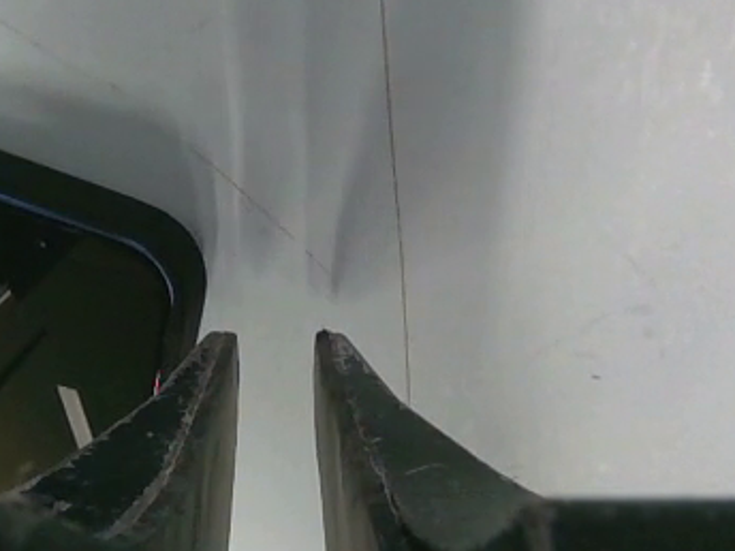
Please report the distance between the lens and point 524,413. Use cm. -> approx. 16.5cm
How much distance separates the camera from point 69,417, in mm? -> approx. 171mm
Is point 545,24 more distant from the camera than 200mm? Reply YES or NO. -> NO
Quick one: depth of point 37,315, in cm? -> approx. 15.9cm
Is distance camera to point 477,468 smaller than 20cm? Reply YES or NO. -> YES
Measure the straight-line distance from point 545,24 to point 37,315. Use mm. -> approx. 108mm
